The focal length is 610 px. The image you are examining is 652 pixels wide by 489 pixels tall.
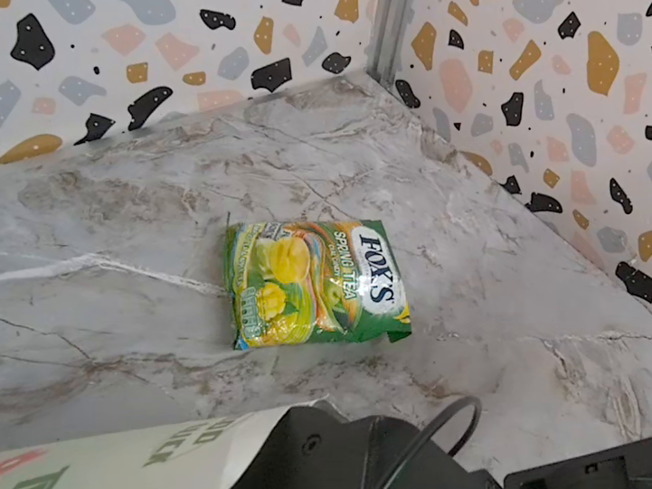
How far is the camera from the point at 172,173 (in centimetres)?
63.4

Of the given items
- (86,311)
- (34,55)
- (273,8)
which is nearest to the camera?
(86,311)

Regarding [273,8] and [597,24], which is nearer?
[597,24]

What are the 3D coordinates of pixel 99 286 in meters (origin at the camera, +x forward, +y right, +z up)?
(0.531, -0.165, -0.033)

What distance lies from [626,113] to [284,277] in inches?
16.28

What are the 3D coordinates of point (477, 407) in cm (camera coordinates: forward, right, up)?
(47.5, 12.4, -12.5)

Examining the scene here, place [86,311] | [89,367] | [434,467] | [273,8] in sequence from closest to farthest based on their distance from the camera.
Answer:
[434,467], [89,367], [86,311], [273,8]

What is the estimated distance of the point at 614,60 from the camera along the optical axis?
621 mm

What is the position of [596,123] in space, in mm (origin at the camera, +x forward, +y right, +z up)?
(659, 311, 132)

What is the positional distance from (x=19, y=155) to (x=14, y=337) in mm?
208

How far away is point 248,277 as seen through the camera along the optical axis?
20.19 inches

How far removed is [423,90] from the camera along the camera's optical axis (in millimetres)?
848

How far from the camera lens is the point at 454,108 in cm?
81.6

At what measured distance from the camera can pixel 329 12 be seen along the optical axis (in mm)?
775

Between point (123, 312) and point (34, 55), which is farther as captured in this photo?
point (34, 55)

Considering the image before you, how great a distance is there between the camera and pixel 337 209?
2.082ft

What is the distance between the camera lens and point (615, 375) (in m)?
0.532

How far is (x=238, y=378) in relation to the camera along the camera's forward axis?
487 mm

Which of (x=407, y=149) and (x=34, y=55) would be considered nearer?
(x=34, y=55)

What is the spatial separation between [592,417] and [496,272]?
172 mm

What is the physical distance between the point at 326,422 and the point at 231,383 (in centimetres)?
32.6

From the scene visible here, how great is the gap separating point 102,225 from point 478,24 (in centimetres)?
46.9

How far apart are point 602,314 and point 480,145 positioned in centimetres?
29.9
